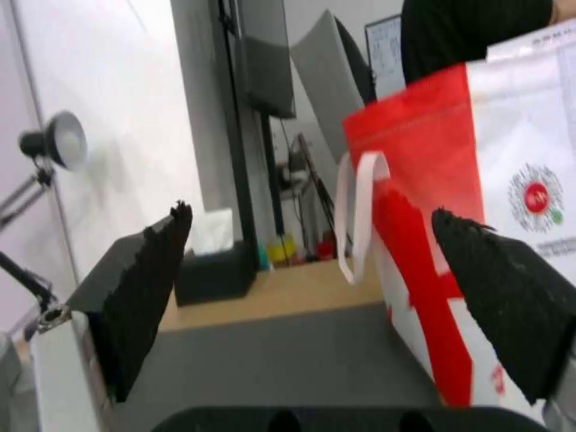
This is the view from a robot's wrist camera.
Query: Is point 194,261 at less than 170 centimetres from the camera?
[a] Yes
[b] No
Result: a
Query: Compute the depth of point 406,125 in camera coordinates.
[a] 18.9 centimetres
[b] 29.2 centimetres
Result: b
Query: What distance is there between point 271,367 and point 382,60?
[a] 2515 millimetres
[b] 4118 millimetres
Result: a
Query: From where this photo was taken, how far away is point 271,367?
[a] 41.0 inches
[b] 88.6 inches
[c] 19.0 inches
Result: c
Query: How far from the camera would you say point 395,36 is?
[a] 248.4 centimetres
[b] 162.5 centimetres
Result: a
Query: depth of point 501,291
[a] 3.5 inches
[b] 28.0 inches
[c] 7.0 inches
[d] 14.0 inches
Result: a
